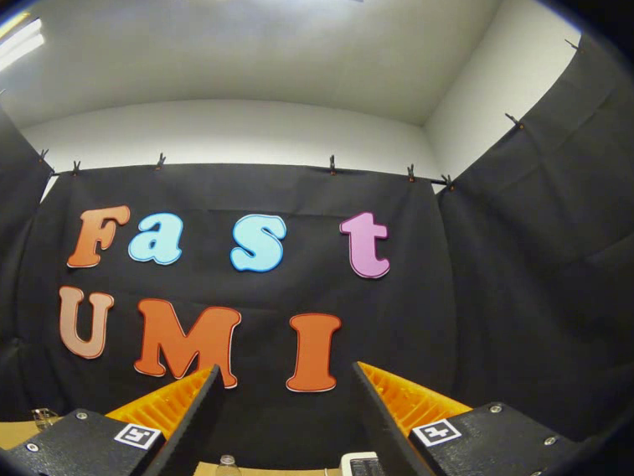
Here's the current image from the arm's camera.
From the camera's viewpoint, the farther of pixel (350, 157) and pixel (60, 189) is pixel (350, 157).
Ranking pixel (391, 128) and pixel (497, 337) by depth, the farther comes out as pixel (391, 128).
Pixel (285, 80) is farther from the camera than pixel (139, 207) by 117.1 cm.
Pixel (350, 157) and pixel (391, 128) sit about 67.9 cm from each other.
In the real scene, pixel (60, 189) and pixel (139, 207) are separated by 50.9 cm, point to point.
